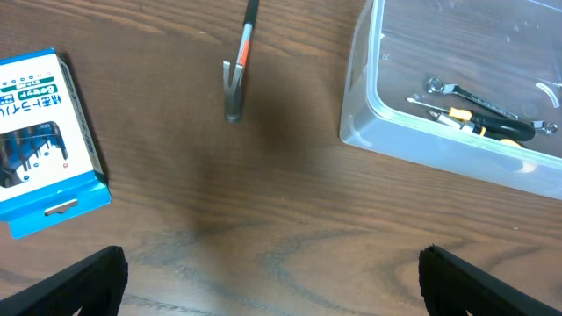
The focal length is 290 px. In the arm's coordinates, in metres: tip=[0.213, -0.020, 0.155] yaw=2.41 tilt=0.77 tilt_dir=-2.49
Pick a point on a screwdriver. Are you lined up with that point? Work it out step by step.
Screwdriver: at (515, 130)
Spot straight below the gripper: (247, 251)
Error right in the picture ~ 0.292 m
Error up in the picture ~ 0.131 m
Picture right, in the arm's axes = (cos(yaw), sin(yaw)) = (cos(2.41), sin(2.41)) = (-0.744, 0.668)
Picture up, in the arm's axes = (-sin(yaw), cos(yaw)) = (-0.668, -0.744)
Move = error right * picture right + error up * picture up = 0.292 * (-0.744, 0.668) + 0.131 * (-0.668, -0.744) = (-0.305, 0.098) m
Goal = tip + move = (0.213, -0.020) + (-0.305, 0.098) = (-0.092, 0.078) m
Distance to move = sqrt((-0.305)**2 + 0.098**2) = 0.320 m
Lined up (within 0.02 m)? 0.320 >= 0.02, so no
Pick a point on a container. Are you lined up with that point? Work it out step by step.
Container: at (483, 44)
Spot straight below the gripper: (247, 251)
Error right in the picture ~ 0.293 m
Error up in the picture ~ 0.258 m
Picture right, in the arm's axes = (cos(yaw), sin(yaw)) = (cos(2.41), sin(2.41)) = (-0.744, 0.668)
Picture up, in the arm's axes = (-sin(yaw), cos(yaw)) = (-0.668, -0.744)
Move = error right * picture right + error up * picture up = 0.293 * (-0.744, 0.668) + 0.258 * (-0.668, -0.744) = (-0.390, 0.004) m
Goal = tip + move = (0.213, -0.020) + (-0.390, 0.004) = (-0.177, -0.016) m
Distance to move = sqrt((-0.390)**2 + 0.004**2) = 0.390 m
Lined up (within 0.02 m)? 0.390 >= 0.02, so no
